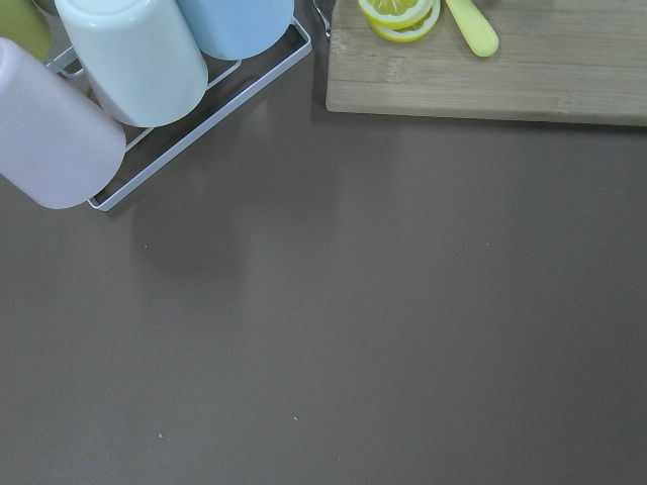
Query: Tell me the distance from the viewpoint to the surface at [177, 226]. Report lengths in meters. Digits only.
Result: 0.395
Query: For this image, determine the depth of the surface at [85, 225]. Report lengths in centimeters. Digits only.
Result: 40.1
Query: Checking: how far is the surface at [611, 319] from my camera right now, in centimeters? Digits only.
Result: 36.4
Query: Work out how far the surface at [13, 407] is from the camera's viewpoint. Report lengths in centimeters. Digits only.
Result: 39.0
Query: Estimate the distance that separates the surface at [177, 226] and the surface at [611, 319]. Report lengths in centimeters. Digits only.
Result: 35.5
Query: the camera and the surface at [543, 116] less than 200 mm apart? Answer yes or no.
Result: No.
